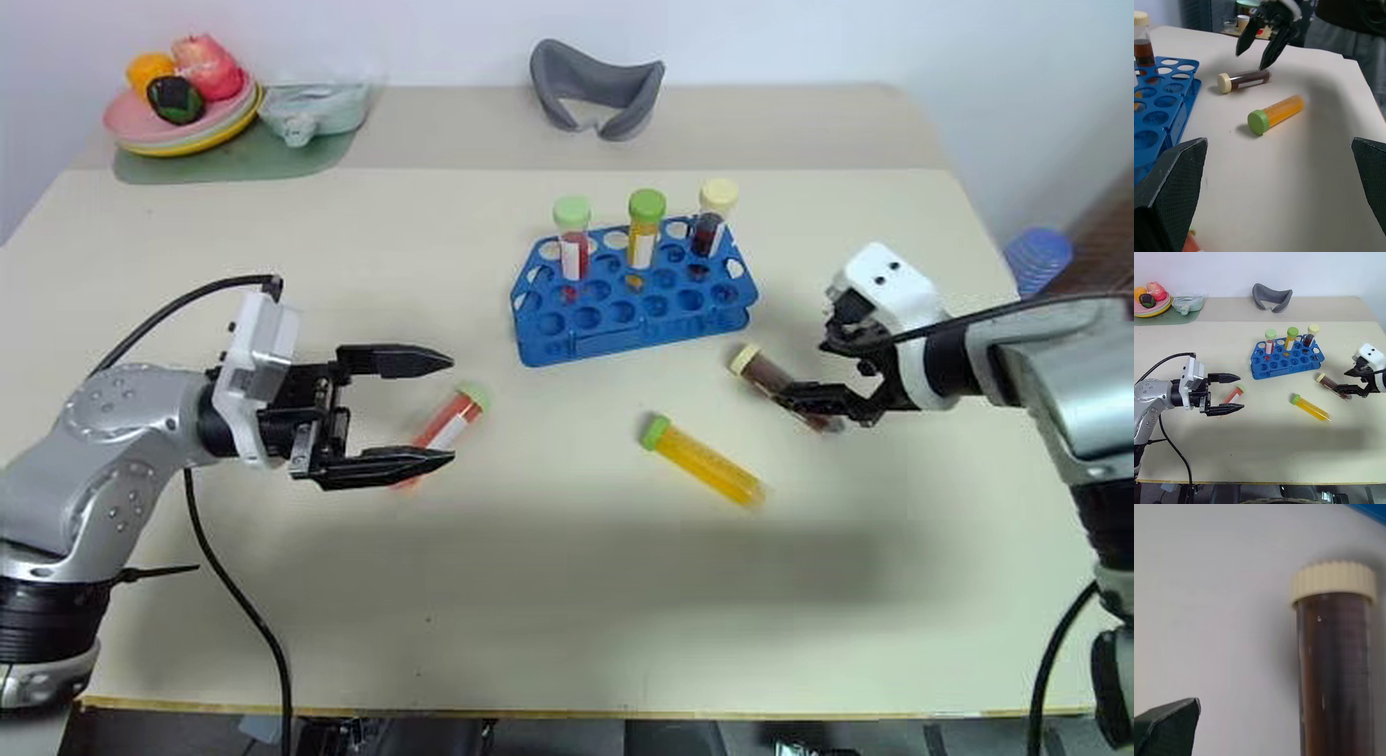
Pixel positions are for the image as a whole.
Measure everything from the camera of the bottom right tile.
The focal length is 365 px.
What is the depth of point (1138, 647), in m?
0.15
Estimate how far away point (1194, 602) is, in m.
0.16
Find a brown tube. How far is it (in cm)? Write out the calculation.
Pixel: (1335, 720)
Edge pixels: (1300, 727), (1373, 727)
Span in the image = 1373 - 1300 = 73 px
Real span ~ 2.6 cm
Distance from the camera = focal length * real span / span in the image = 365 * 2.6 / 73 = 13.0 cm
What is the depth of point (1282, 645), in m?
0.15
